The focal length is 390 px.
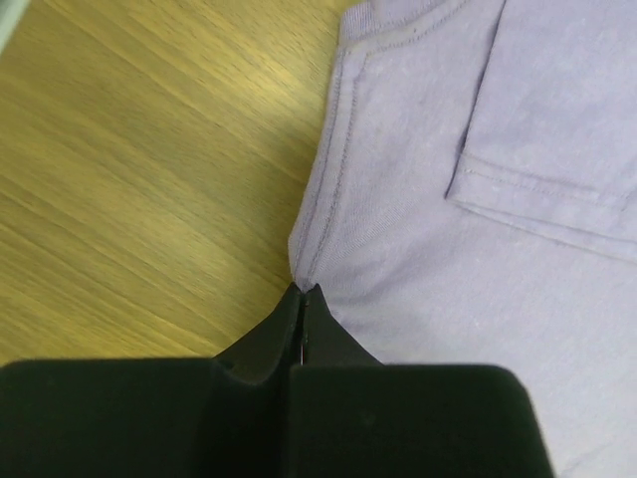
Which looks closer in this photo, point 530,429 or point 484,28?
point 530,429

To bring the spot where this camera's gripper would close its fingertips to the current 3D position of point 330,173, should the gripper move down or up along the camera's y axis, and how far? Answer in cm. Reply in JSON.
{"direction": "up", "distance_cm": 5.0}

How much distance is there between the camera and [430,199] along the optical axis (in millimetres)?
183

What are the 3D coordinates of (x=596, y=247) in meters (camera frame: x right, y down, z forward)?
(0.140, 0.002, 0.195)

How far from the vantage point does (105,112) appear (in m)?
0.167

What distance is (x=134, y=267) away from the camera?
0.185 m

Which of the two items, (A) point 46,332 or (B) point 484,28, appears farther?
(A) point 46,332

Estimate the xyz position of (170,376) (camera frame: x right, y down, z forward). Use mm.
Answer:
(-13, 11, 33)

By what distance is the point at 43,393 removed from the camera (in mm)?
32

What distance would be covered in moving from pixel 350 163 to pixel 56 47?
0.132 m

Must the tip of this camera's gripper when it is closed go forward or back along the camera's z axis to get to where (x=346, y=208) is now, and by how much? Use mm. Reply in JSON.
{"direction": "forward", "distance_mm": 31}

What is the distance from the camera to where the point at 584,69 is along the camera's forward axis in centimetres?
17.1

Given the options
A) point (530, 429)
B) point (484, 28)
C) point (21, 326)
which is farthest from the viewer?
point (21, 326)

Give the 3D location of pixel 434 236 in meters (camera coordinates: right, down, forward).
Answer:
(0.055, -0.004, 0.189)

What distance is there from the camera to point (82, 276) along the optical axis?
0.184 m

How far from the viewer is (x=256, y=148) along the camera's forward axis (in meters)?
0.175

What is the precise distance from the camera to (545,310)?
20.5 cm

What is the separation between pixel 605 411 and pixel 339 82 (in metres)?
0.237

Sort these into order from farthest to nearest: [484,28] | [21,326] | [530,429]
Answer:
1. [21,326]
2. [484,28]
3. [530,429]

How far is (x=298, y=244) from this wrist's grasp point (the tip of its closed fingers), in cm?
3.9

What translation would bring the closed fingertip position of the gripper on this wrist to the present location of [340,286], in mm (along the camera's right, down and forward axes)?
(16, 2, 42)

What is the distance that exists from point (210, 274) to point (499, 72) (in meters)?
0.160

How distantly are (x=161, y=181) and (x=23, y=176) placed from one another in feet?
0.199

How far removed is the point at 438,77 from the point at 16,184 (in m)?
0.193

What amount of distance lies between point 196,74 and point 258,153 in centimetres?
4.2

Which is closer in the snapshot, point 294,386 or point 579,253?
point 294,386

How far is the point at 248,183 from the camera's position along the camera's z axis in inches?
7.02
